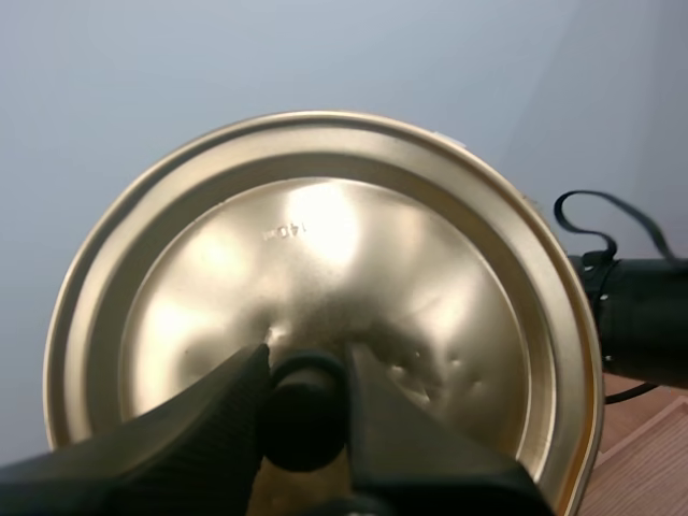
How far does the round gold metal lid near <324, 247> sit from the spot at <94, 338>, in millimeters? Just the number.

77

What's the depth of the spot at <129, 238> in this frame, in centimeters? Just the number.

12.8

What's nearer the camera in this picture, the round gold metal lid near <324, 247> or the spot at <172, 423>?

spot at <172, 423>

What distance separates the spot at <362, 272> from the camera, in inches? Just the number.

5.3

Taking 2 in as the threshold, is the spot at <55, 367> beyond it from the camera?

Yes.

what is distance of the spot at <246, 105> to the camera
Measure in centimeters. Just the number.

39.8

